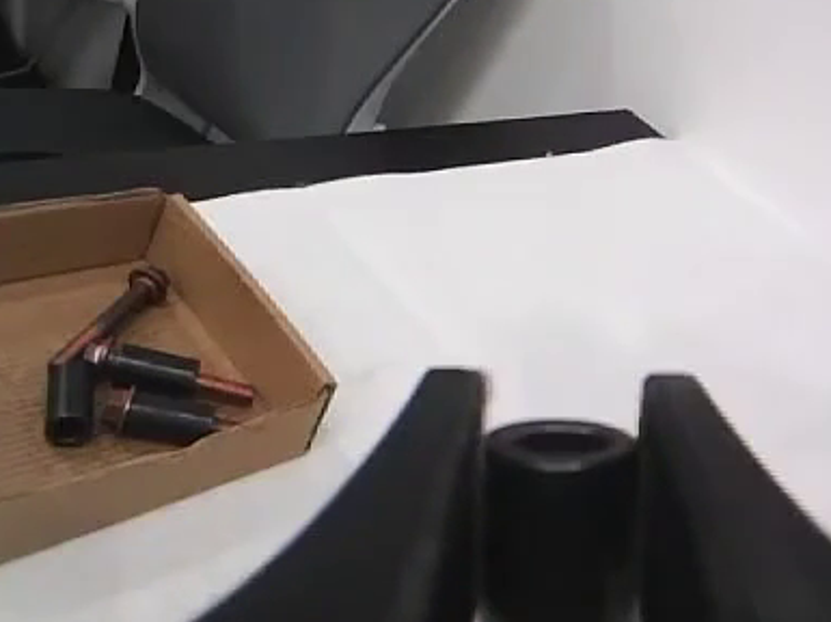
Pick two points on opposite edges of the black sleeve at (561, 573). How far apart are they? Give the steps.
Actual span ≈ 1.5 cm
Edges: (482, 573), (637, 573)
Span in pixels = 637 - 482 = 155 px
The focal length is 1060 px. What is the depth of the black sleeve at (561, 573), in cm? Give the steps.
Depth = focal length * actual span / span in pixels = 1060 * 1.5 / 155 = 10.3 cm
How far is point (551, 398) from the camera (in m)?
0.569
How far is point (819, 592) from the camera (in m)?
0.075
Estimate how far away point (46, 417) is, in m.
0.437
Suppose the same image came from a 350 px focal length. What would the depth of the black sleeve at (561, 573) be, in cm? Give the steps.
Depth = focal length * actual span / span in pixels = 350 * 1.5 / 155 = 3.4 cm
